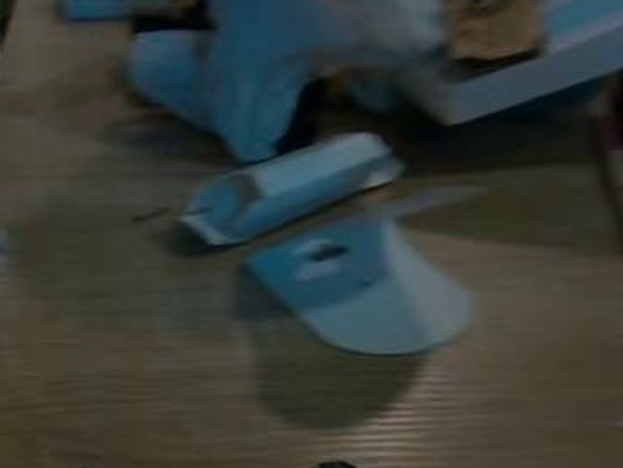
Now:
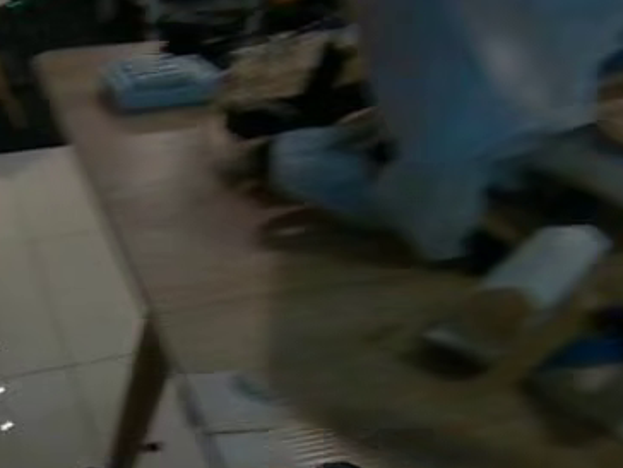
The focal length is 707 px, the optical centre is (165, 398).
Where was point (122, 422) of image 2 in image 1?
hidden
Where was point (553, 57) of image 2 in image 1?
out of view
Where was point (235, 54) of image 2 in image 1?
out of view
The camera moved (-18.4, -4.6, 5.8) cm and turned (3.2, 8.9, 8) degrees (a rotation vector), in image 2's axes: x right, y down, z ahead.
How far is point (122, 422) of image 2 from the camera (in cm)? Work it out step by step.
In image 1: hidden, so can't triangulate
Depth by eye ≈ 86.2 cm
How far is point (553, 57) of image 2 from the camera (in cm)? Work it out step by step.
In image 1: out of view, so can't triangulate
Depth by eye ≈ 28.6 cm
